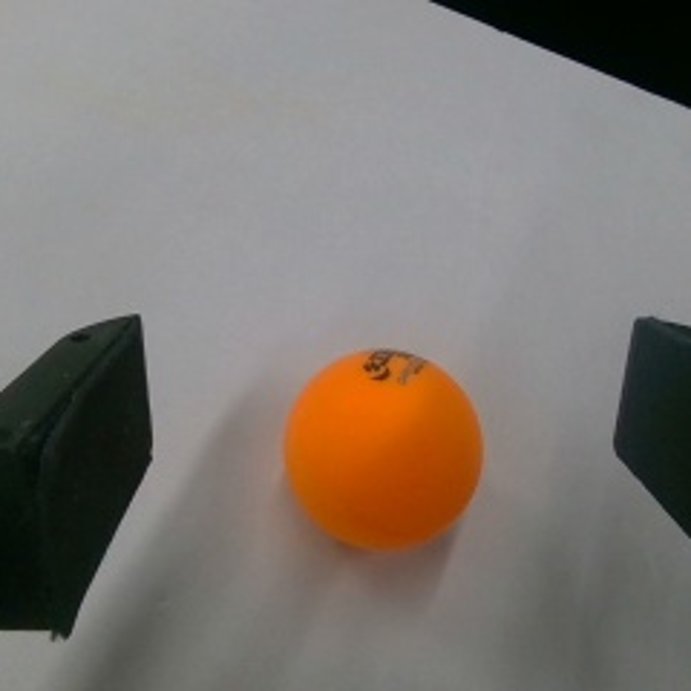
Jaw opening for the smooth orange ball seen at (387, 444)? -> roughly 1.5 inches
